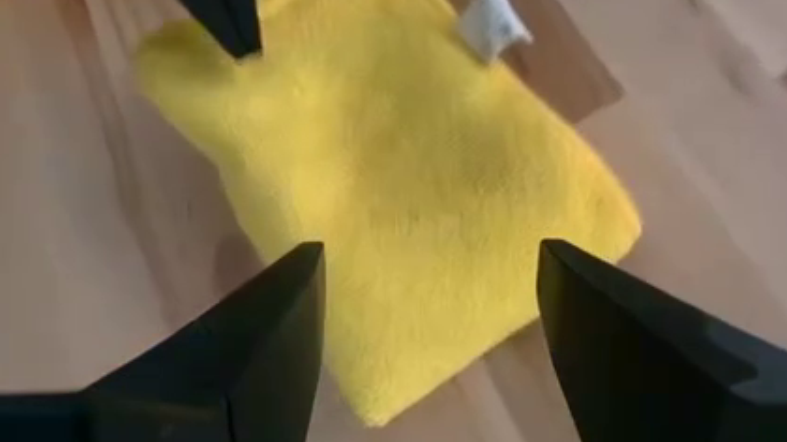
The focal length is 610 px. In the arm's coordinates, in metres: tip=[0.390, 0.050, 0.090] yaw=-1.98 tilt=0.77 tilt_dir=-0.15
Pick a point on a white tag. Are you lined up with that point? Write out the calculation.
White tag: pixel (491, 27)
Going straight down, the gripper lands at: (478, 324)
Offset right in the image ≈ 0.011 m
Offset up in the image ≈ 0.095 m
Image right, in the arm's axes = (cos(yaw), sin(yaw)) = (cos(-1.98), sin(-1.98)) = (-0.398, -0.917)
Image up, in the arm's axes = (-sin(yaw), cos(yaw)) = (0.917, -0.398)
Move = offset right · image right + offset up · image up = 0.011 · (-0.398, -0.917) + 0.095 · (0.917, -0.398) = (0.083, -0.048) m
Goal = tip + move = (0.390, 0.050) + (0.083, -0.048) = (0.473, 0.002) m
Length of the move = √(0.083² + (-0.048)²) = 0.096 m
Lined up (within 0.02 m)? 0.096 ≥ 0.02, so no
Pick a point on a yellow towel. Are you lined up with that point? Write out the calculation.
Yellow towel: pixel (392, 154)
Going straight down, the gripper lands at: (478, 324)
Offset right in the image ≈ -0.025 m
Offset up in the image ≈ 0.055 m
Image right, in the arm's axes = (cos(yaw), sin(yaw)) = (cos(-1.98), sin(-1.98)) = (-0.398, -0.917)
Image up, in the arm's axes = (-sin(yaw), cos(yaw)) = (0.917, -0.398)
Move = offset right · image right + offset up · image up = -0.025 · (-0.398, -0.917) + 0.055 · (0.917, -0.398) = (0.060, 0.001) m
Goal = tip + move = (0.390, 0.050) + (0.060, 0.001) = (0.450, 0.051) m
Length of the move = √(0.060² + 0.001²) = 0.060 m
Lined up (within 0.02 m)? 0.060 ≥ 0.02, so no
